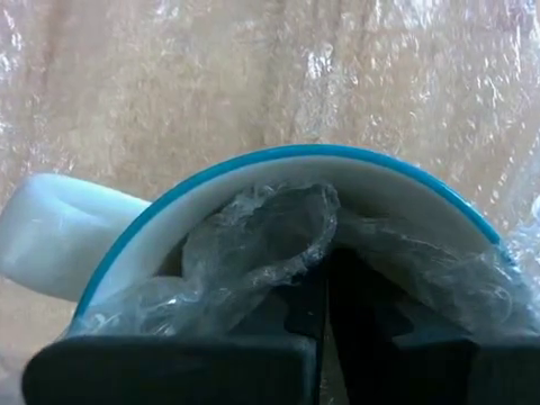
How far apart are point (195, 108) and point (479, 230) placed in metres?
0.111

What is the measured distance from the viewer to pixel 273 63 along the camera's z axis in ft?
0.487

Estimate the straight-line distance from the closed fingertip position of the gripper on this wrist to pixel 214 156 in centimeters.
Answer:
6.9

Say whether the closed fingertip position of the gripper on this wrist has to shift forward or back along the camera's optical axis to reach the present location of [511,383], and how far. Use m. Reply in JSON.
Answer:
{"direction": "back", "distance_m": 0.075}

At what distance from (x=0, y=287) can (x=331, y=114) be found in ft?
0.472

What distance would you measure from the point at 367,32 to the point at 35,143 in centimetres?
13.8

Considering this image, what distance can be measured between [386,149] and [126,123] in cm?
10.5

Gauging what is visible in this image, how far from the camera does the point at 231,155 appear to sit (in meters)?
0.148

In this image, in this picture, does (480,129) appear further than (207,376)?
Yes

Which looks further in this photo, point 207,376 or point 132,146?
point 132,146

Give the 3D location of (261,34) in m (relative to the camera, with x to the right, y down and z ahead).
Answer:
(-0.003, -0.068, 0.148)

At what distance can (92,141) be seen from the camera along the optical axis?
146 millimetres

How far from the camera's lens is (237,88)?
0.148 meters

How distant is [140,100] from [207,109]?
2.6cm

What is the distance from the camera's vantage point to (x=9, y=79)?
0.473 ft

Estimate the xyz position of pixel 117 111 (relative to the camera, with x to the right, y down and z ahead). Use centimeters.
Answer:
(-5.9, -3.5, 14.6)

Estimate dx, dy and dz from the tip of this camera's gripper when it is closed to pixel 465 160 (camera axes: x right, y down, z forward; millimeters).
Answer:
(65, -37, 44)

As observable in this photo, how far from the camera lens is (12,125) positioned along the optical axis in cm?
14.4

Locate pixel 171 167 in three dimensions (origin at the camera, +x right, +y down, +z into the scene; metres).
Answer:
(-0.038, -0.014, 0.147)

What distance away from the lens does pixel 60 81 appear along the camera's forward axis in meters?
0.145

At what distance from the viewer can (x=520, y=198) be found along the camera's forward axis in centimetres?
15.3

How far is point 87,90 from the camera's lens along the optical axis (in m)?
0.145

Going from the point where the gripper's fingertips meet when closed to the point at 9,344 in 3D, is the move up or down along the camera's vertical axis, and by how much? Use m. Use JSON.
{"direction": "down", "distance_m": 0.035}

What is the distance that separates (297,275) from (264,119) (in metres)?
0.083

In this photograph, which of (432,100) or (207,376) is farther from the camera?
(432,100)
